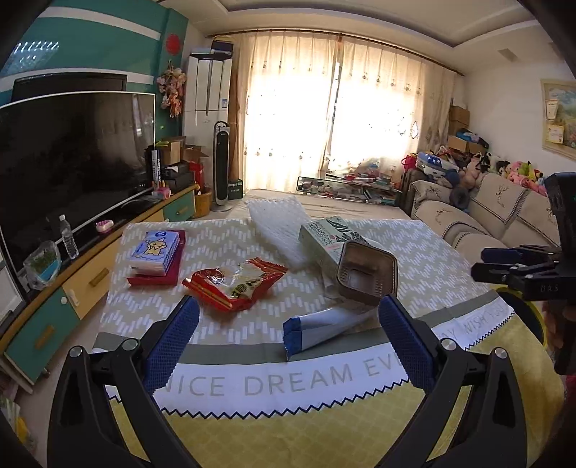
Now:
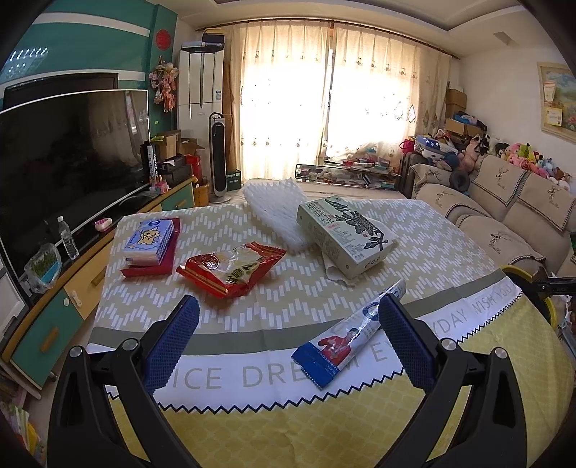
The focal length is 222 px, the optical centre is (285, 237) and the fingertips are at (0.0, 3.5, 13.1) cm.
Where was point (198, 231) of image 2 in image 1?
[203, 245]
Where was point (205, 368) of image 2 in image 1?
[209, 377]
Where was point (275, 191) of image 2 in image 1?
[279, 209]
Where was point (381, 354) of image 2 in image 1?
[373, 369]
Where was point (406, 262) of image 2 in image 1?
[401, 282]
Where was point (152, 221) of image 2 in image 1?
[158, 232]
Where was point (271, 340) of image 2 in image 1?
[271, 353]
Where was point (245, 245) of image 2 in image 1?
[248, 261]
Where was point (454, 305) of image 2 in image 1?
[446, 324]
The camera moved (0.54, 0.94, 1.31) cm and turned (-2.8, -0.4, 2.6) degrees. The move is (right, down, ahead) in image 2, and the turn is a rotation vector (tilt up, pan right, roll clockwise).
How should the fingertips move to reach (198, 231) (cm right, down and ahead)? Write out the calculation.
In image 1: (203, 245)
Lens distortion: small
Without the rotation = (203, 245) rotated by (2.8, 0.4, -2.6) degrees = (205, 238)
Shift in x = 205 - 198 = 7 px, too small to triangulate
Estimated depth: about 30.9 cm
Right of the camera: about -12.9 cm
Down from the camera: about -0.9 cm
From the fingertips = (right, down, depth) - fingertips = (-12.9, -0.9, 30.9) - (0.0, 3.5, 13.1) = (-12.9, -4.4, 17.8) cm
Between the fingers? no
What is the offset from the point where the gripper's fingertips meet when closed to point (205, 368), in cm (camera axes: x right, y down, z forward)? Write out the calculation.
In image 1: (209, 377)
Lens distortion: large, but it mostly cancels out here
Without the rotation = (209, 377) rotated by (2.8, 0.4, -2.6) degrees = (219, 365)
Shift in x = 219 - 205 = 14 px
Pixels from centre = 219 - 285 = -66 px
Depth = (focal length * move right - pixels from centre * move ahead) / shift = (222 * 0.54 - (-66) * 1.31) / 14 = (119.88 - (-86.46)) / 14 = 206.34 / 14 = 14.7 cm
Right of the camera: about -6.4 cm
Down from the camera: about 10.6 cm
From the fingertips = (right, down, depth) - fingertips = (-6.4, 10.6, 14.7) - (0.0, 3.5, 13.1) = (-6.4, 7.1, 1.6) cm
Between the fingers? no
